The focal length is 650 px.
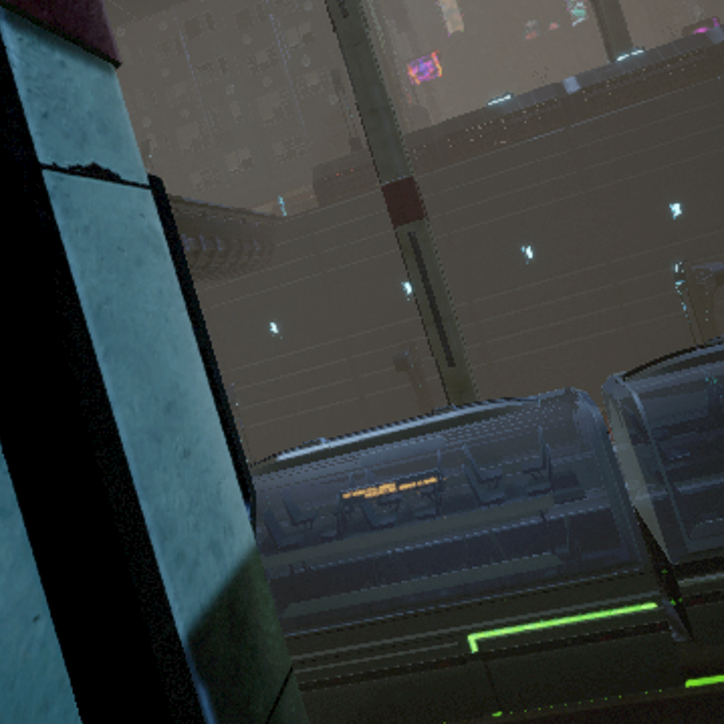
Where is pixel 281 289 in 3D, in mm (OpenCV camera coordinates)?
(-3817, -3590, 29973)

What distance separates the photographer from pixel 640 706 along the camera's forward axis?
13077 millimetres

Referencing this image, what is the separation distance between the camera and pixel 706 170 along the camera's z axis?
85.6 ft

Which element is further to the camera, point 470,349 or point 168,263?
point 470,349

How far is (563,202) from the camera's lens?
2723cm

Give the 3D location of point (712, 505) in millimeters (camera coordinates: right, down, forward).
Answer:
(6995, 2733, 13627)

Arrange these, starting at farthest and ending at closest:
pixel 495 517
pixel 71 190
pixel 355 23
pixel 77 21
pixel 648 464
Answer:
pixel 355 23
pixel 648 464
pixel 495 517
pixel 77 21
pixel 71 190

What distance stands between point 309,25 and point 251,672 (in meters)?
41.1

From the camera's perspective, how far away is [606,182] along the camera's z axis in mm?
27007

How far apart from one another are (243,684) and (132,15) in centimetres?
3947

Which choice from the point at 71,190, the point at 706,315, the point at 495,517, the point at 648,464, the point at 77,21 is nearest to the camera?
the point at 71,190

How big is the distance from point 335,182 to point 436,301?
15231mm

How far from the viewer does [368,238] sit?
94.8 feet

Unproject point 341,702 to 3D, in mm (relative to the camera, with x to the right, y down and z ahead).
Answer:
(-407, 6231, 12973)

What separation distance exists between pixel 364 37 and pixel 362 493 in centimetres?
1084

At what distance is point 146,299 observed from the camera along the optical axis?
2.28 meters

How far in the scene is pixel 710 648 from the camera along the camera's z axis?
13.0 metres

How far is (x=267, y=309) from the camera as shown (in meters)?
30.5

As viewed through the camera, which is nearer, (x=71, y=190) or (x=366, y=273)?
(x=71, y=190)

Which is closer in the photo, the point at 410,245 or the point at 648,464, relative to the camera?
the point at 648,464

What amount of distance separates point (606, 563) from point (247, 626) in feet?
41.1

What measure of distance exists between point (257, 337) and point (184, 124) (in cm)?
1901

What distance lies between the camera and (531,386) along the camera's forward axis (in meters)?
29.0
